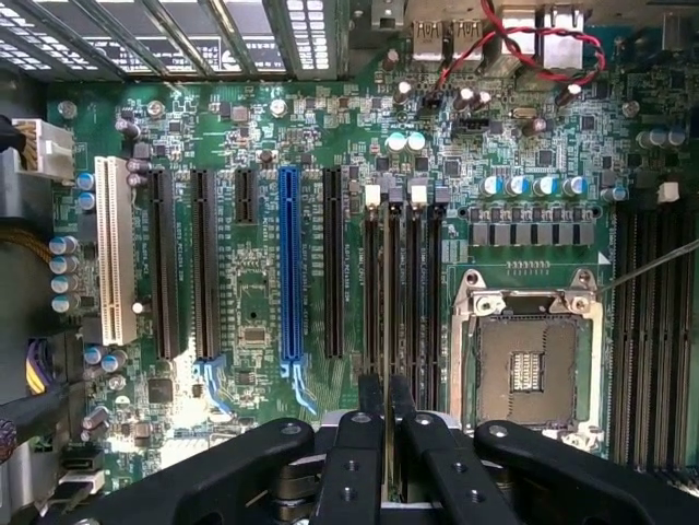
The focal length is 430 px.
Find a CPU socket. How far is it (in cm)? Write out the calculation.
Pixel: (530, 366)
Edges: (449, 359), (601, 359)
Apparent span = 601 - 449 = 152 px
Real span ~ 7.8 cm
Depth = focal length * real span / apparent span = 430 * 7.8 / 152 = 22.1 cm
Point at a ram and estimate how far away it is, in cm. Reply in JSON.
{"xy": [388, 296], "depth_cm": 21.1}
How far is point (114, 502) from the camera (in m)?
0.074
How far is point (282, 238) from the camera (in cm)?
20.3
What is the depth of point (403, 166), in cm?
21.0
